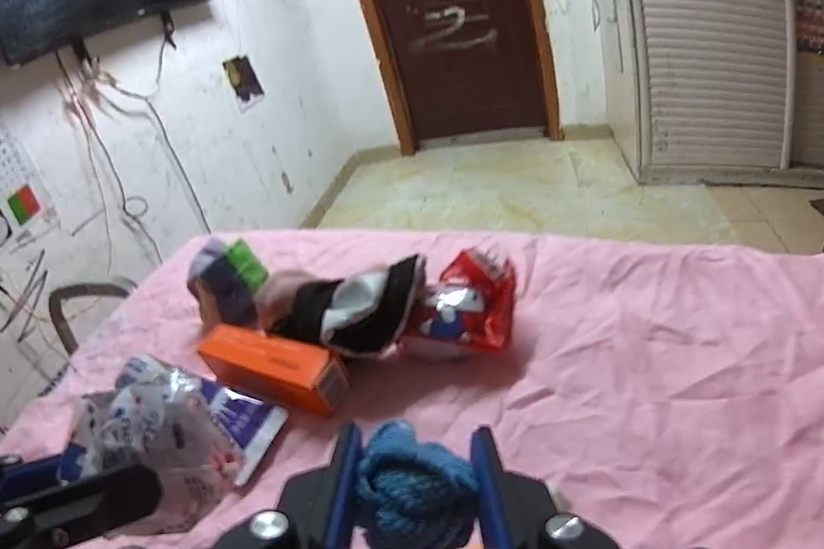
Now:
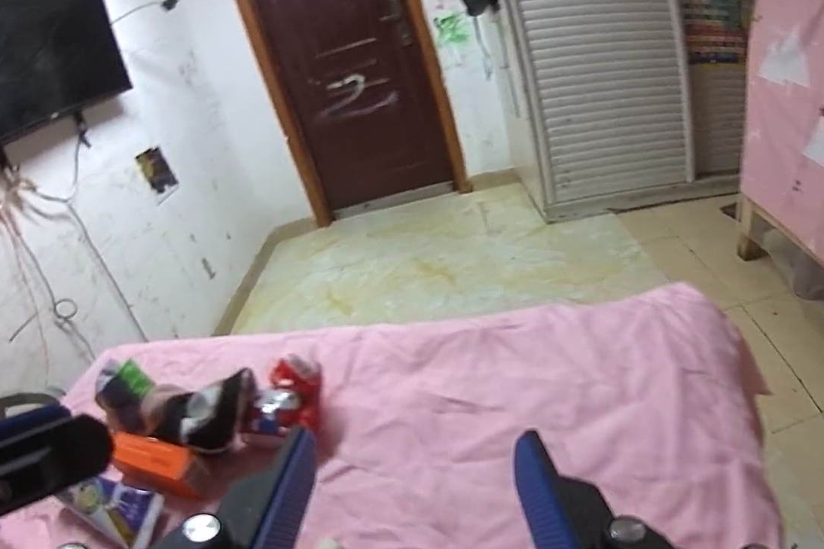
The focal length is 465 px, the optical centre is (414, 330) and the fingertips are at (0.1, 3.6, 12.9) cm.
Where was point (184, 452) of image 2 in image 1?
[320, 354]
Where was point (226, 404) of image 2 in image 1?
[390, 296]
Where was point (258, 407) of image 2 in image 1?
[430, 305]
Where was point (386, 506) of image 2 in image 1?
[598, 443]
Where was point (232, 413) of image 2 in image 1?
[398, 308]
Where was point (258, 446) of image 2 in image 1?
[416, 356]
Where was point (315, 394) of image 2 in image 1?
[506, 297]
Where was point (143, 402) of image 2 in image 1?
[259, 290]
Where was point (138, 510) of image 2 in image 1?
[247, 423]
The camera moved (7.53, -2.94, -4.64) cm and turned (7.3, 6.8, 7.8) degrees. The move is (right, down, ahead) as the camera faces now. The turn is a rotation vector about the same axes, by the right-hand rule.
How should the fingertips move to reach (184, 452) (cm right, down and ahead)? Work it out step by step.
In image 1: (320, 354)
Lens distortion: too large to triangulate
Depth ≈ 25.3 cm
Right of the camera ≈ -14.1 cm
Down from the camera ≈ 7.5 cm
Offset = (right, down, depth) − fingertips = (-14.1, 7.5, 25.3) − (0.1, 3.6, 12.9) = (-14.2, 3.9, 12.4) cm
If I closed now, would that point be between the fingertips? no
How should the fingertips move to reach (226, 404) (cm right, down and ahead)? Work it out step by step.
In image 1: (390, 296)
Lens distortion: too large to triangulate
Depth ≈ 25.4 cm
Right of the camera ≈ -11.0 cm
Down from the camera ≈ 4.3 cm
Offset = (right, down, depth) − fingertips = (-11.0, 4.3, 25.4) − (0.1, 3.6, 12.9) = (-11.1, 0.7, 12.5) cm
If I closed now, would that point be between the fingertips? no
